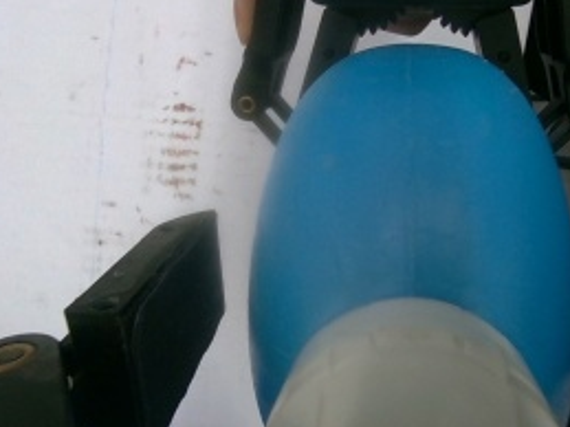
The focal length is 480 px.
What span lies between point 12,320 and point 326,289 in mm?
420

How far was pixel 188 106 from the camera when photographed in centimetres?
37.0

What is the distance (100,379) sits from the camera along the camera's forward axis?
77mm

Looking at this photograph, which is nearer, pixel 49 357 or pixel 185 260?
pixel 49 357

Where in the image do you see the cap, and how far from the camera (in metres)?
(408, 395), 0.055 metres

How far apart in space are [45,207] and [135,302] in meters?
0.365

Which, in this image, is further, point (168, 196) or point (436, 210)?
point (168, 196)

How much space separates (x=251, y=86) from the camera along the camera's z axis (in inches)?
6.50

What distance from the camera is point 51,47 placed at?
385mm

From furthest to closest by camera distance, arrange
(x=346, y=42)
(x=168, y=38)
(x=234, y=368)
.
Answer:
(x=234, y=368)
(x=168, y=38)
(x=346, y=42)

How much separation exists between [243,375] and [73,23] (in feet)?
0.981

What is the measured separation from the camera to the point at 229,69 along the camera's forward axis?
0.360m

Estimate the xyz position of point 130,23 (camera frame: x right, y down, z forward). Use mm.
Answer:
(-113, -142, 371)

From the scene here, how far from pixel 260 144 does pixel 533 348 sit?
0.305 m

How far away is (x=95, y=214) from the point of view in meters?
0.396

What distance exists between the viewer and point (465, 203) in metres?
0.075

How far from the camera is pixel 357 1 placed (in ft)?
0.477

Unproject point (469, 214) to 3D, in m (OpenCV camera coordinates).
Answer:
(0.030, 0.000, 0.075)
